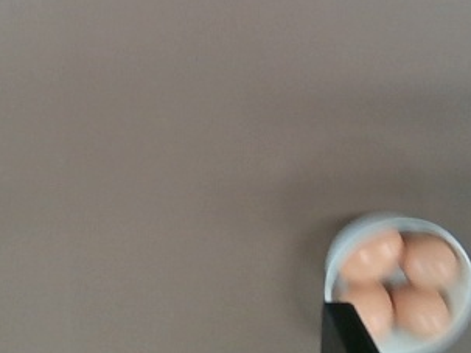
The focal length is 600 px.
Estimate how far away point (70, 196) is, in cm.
49.7
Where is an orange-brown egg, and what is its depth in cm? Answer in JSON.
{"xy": [423, 314], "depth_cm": 47.3}
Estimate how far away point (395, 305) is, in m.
0.485
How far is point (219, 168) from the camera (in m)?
0.496
